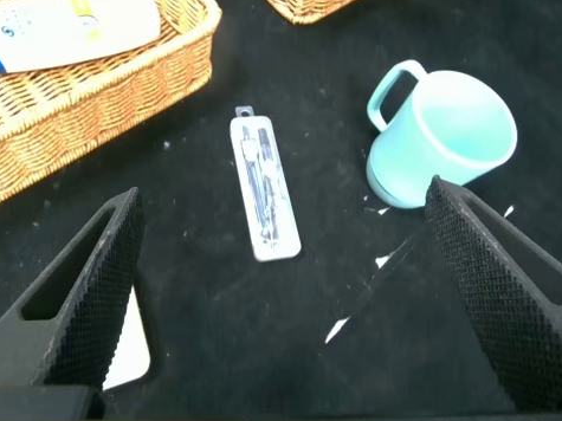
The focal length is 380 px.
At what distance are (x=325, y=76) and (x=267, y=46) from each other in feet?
0.214

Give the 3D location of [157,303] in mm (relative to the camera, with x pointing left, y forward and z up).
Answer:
(87, 265, -66)

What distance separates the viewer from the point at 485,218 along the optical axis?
0.340 feet

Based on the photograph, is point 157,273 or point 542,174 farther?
point 542,174

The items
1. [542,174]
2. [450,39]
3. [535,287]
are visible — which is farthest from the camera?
[450,39]

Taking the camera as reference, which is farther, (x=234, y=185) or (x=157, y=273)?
(x=234, y=185)

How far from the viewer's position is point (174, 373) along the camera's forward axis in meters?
0.251

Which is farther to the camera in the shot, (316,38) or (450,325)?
(316,38)

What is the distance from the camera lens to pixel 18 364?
0.063 metres

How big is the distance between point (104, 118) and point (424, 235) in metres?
0.280

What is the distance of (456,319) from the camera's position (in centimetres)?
31.7

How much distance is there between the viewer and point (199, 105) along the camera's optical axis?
336 millimetres

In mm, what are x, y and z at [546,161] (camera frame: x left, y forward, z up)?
(-272, 410, 51)

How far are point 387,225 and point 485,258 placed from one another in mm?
245

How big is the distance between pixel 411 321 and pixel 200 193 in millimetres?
195

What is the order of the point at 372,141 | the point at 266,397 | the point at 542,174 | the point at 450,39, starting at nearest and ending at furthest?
1. the point at 266,397
2. the point at 372,141
3. the point at 542,174
4. the point at 450,39

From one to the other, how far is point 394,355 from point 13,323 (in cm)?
27.6

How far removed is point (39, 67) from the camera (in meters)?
0.290

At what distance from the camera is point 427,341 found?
304 millimetres

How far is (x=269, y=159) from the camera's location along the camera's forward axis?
0.326 meters

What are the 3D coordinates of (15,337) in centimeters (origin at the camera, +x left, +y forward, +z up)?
(4.9, 6.7, -2.4)

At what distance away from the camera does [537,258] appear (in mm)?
89
